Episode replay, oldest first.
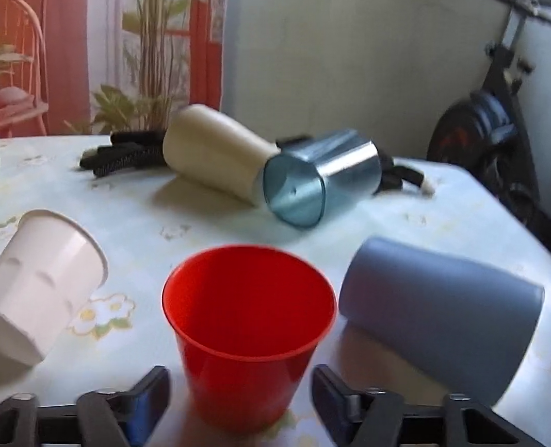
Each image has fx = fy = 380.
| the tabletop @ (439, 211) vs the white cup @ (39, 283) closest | The white cup |
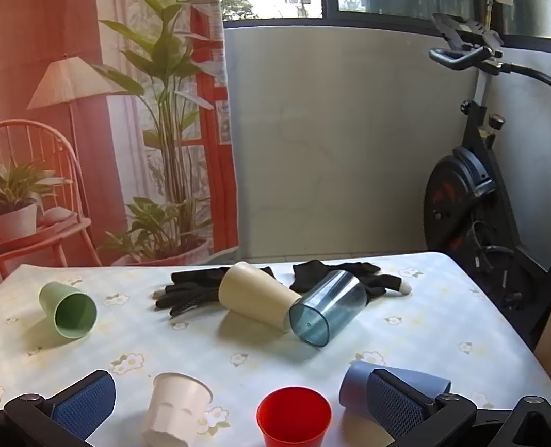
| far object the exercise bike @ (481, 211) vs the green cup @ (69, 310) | The exercise bike |
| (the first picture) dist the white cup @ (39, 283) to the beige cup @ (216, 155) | 8.1 inches |
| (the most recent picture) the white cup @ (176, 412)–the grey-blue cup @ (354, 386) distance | 6.9 inches |
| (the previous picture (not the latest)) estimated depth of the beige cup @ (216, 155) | 13.1 inches |
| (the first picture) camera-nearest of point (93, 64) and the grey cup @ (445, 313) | The grey cup @ (445, 313) |
